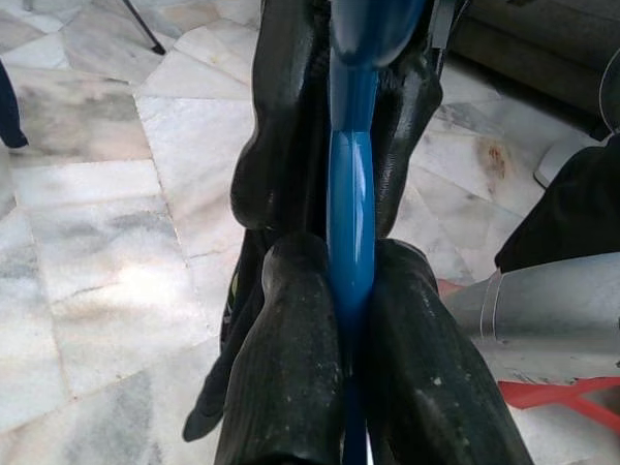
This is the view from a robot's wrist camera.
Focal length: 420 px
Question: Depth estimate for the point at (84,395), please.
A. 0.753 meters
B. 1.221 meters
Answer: A

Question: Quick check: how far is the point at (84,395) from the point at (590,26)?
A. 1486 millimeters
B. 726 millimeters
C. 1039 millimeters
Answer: A

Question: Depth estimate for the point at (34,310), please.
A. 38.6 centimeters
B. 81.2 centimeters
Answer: B

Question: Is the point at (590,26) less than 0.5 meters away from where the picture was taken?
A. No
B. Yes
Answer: A

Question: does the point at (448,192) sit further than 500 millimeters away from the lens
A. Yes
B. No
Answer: A

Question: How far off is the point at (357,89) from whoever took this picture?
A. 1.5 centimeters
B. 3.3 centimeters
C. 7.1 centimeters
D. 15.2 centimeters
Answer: C

